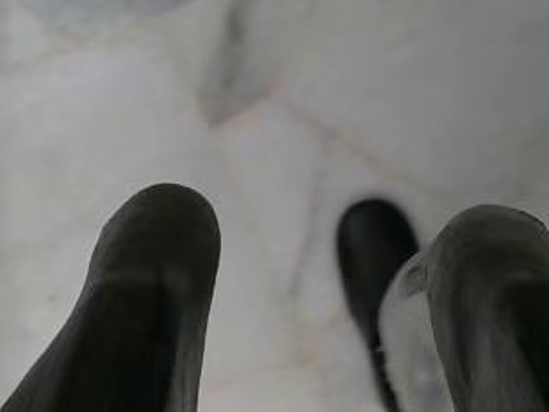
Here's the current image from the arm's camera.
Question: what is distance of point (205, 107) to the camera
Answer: ~61.7 cm

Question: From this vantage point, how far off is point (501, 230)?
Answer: ~9.4 cm

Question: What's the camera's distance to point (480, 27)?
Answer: ~59.5 cm

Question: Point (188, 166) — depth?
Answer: ~62.5 cm

